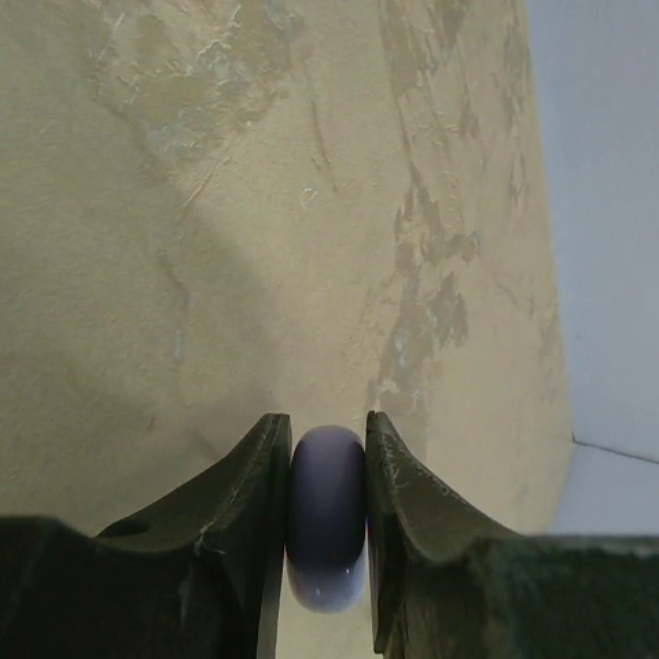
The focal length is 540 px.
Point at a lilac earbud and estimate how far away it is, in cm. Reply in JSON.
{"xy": [326, 490], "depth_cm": 12.4}
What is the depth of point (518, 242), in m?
0.411
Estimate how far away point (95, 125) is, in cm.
12.4
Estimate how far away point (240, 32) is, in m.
0.155
